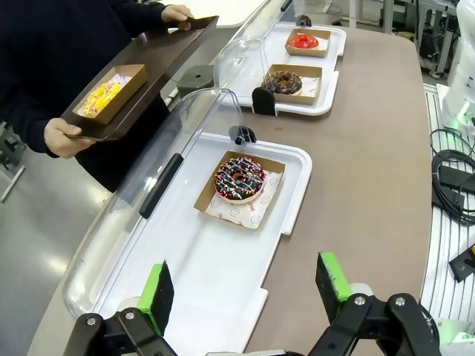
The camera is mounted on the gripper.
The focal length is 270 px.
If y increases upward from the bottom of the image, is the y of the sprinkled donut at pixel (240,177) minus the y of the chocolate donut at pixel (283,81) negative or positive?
negative

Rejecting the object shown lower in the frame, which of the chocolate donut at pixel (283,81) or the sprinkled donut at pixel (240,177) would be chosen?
the chocolate donut

